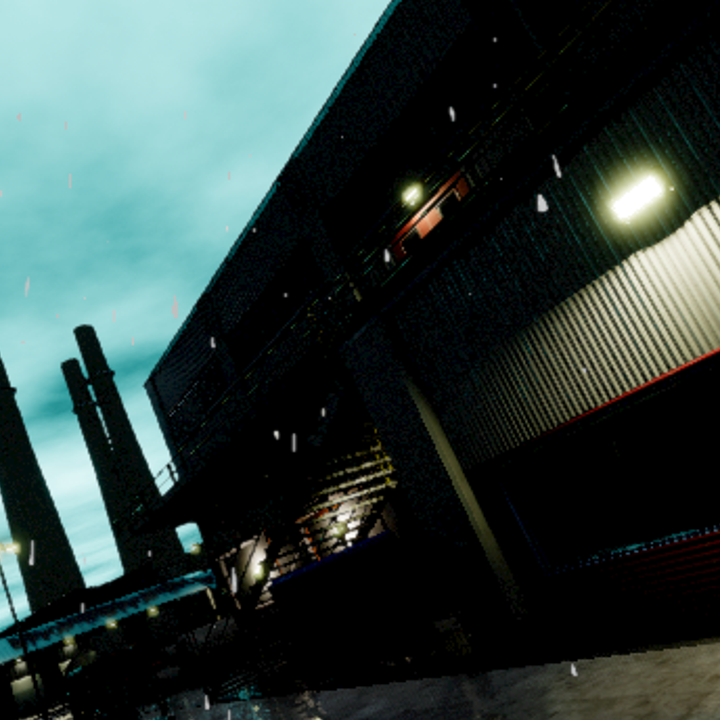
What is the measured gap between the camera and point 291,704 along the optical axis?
11264mm

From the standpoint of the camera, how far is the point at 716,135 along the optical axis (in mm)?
6854

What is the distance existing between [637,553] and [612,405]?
5.38ft

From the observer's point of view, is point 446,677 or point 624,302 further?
point 446,677

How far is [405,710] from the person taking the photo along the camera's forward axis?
801 centimetres

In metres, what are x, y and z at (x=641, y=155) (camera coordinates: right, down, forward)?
(2.54, -1.83, 7.32)

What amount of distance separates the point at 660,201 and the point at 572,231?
883 mm

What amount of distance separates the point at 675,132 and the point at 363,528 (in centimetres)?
1082

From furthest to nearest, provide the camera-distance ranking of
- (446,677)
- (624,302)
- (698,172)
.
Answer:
1. (446,677)
2. (624,302)
3. (698,172)

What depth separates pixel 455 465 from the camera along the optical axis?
365 inches

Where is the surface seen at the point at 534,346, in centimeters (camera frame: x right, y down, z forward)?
(191, -7, 834)

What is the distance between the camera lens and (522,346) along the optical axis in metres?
8.46

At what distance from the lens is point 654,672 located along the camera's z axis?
631 cm

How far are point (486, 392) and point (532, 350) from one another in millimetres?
837

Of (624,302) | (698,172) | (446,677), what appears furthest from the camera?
(446,677)

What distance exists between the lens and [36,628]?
198 feet

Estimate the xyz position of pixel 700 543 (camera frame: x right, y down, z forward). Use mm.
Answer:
(3293, 1907, 7230)

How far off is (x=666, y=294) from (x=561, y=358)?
1.25m

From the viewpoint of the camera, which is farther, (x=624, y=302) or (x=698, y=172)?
(x=624, y=302)

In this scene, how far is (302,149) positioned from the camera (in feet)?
76.3

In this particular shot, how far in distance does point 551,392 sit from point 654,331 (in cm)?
129

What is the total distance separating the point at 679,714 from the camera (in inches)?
202
